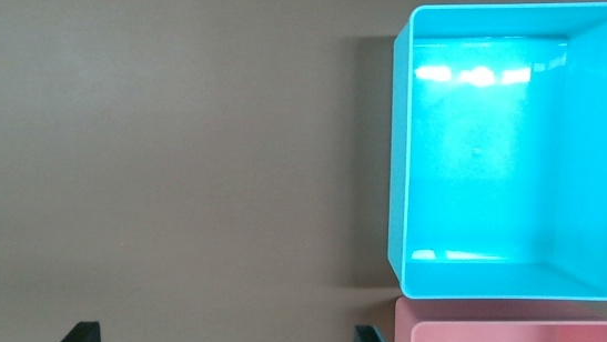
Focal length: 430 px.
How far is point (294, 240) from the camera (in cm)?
58.1
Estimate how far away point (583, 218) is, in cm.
51.1
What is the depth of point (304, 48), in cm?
55.2
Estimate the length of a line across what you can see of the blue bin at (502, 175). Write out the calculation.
Physical size ~ 31.6 cm
Edges: (499, 4), (499, 297)
Size in the image = 297 - 4 = 293 px
